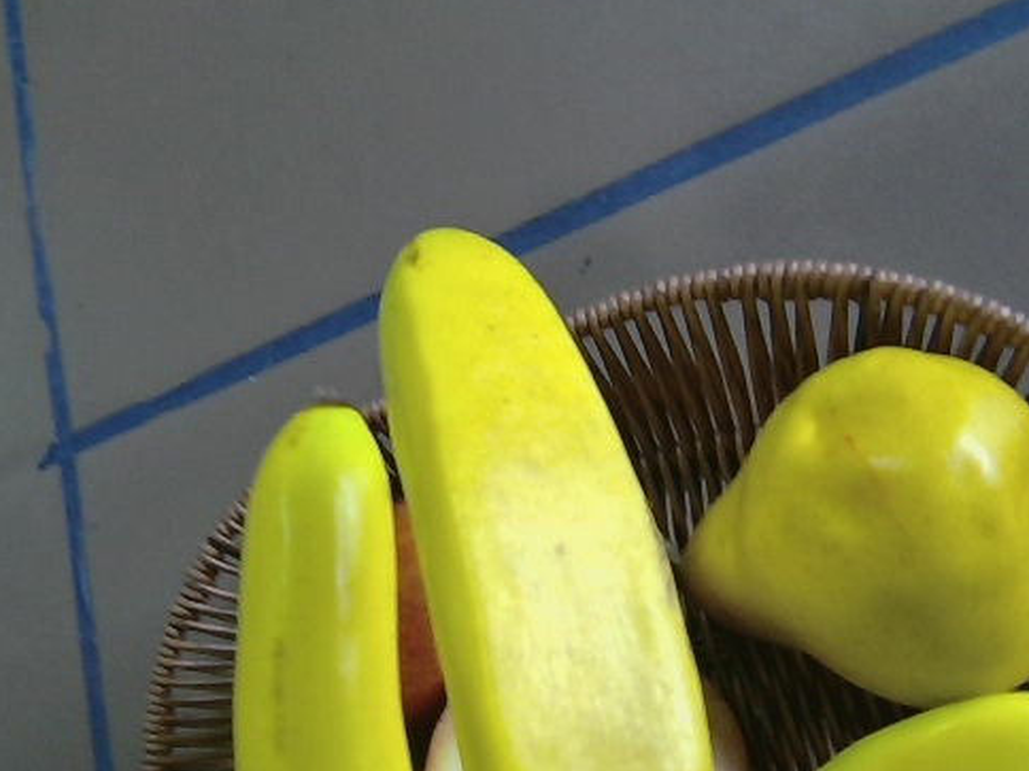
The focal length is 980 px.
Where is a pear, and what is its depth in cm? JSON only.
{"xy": [889, 534], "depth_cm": 18.8}
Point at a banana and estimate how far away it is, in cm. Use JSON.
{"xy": [553, 602], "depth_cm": 11.9}
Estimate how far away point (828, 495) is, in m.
0.195
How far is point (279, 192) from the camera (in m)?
0.377
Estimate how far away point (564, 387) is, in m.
0.134
